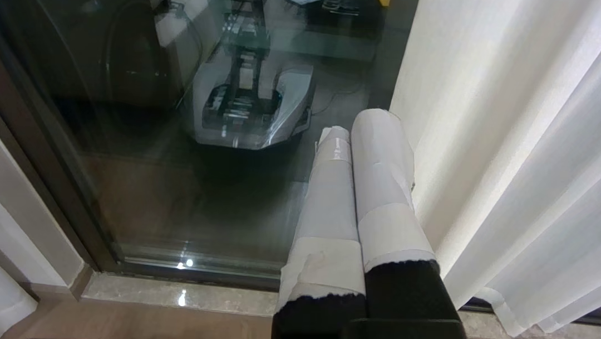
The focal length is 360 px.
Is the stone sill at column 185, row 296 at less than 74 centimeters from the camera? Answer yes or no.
no
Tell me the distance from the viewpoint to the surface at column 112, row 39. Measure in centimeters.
65.6
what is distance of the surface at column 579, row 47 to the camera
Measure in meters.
0.331
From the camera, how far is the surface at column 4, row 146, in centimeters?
84.6
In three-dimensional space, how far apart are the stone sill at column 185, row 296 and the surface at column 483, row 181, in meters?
1.045
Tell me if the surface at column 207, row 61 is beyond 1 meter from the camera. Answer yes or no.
no
